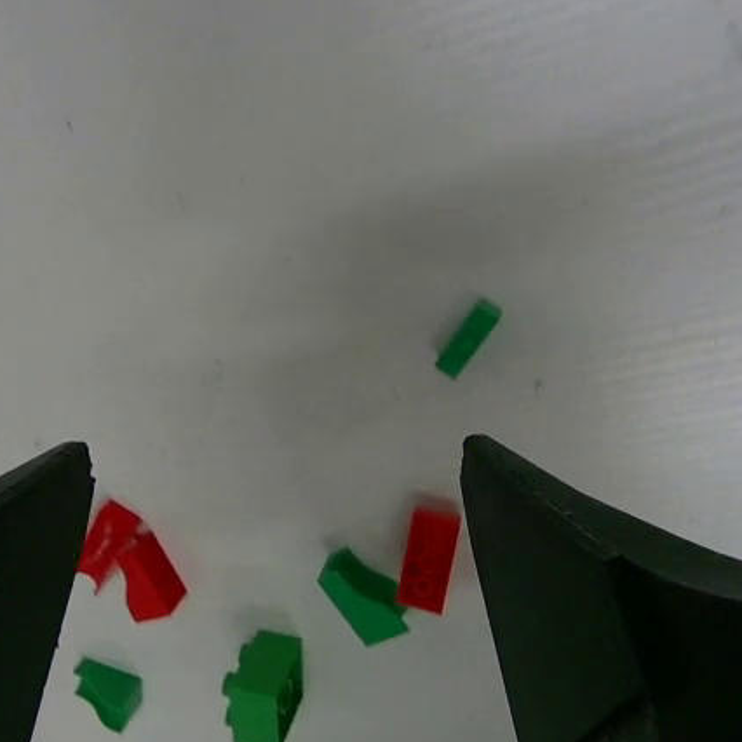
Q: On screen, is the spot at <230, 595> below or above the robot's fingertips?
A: below
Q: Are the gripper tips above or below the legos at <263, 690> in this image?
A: above
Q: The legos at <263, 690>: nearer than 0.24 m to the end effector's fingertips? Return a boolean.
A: true
